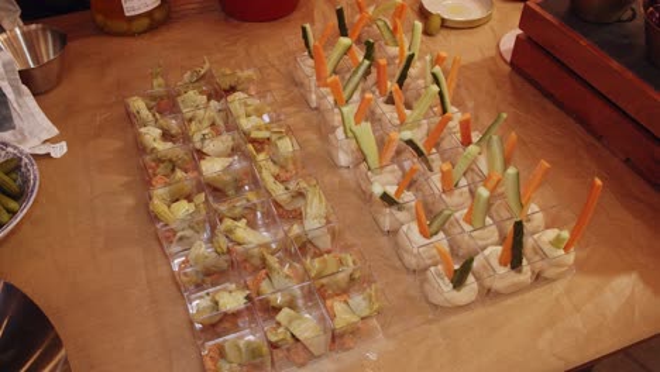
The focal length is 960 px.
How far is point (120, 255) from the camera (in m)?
0.80
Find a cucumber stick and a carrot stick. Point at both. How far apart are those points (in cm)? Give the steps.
Cucumber stick: pixel (512, 189), depth ≈ 77.7 cm
Carrot stick: pixel (584, 214), depth ≈ 75.5 cm
Gap in the image plane ≈ 5.6 cm
Depth gap = 77.7 − 75.5 = 2.2 cm
Distance = √(gap in the image plane² + depth gap²) = √(5.6² + 2.2²) = 6.0 cm
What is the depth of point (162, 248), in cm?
80.7
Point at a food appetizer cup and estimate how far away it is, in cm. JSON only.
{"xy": [220, 310], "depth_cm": 72.4}
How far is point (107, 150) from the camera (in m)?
0.90
